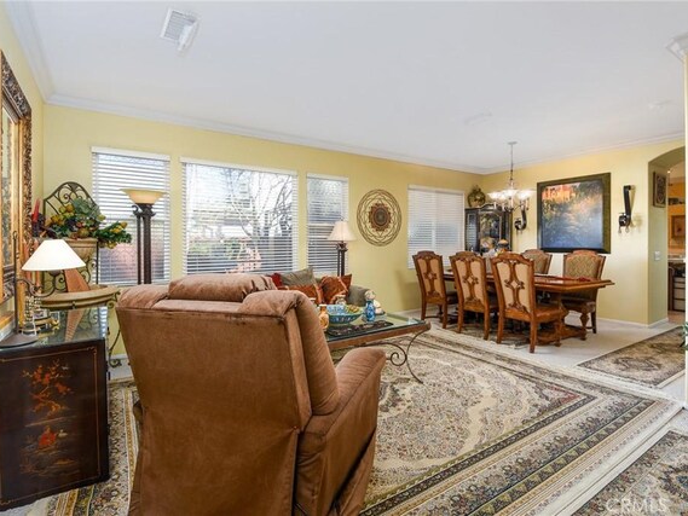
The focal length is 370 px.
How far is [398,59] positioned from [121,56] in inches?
82.5

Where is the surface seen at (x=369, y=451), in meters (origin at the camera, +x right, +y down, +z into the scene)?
(0.11, 0.90, 1.70)

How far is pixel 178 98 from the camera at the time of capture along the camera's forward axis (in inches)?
137

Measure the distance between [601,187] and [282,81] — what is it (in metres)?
4.95

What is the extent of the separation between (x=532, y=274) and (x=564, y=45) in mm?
2142

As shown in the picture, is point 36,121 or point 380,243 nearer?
point 36,121

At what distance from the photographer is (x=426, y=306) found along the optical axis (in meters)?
5.84

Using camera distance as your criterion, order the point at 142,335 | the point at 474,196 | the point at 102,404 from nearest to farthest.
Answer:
the point at 142,335, the point at 102,404, the point at 474,196

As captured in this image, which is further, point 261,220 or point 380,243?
point 380,243

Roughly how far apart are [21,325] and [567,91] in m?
4.50

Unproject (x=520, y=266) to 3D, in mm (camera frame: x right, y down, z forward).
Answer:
(1896, 91, 4039)

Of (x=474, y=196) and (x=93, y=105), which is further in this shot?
(x=474, y=196)

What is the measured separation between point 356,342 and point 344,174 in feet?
10.5

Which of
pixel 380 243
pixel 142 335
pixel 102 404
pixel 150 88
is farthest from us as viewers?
pixel 380 243

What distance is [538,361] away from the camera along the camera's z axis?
3754mm

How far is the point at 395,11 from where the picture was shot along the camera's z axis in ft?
7.39

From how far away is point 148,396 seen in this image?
138 cm

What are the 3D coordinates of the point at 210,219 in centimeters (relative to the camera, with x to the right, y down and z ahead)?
(-157, -46, 425)

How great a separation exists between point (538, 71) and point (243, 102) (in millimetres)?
2653

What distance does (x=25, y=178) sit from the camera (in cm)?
242

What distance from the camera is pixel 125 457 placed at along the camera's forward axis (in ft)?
6.70

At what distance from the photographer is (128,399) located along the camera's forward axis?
2.79 meters

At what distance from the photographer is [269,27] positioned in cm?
238
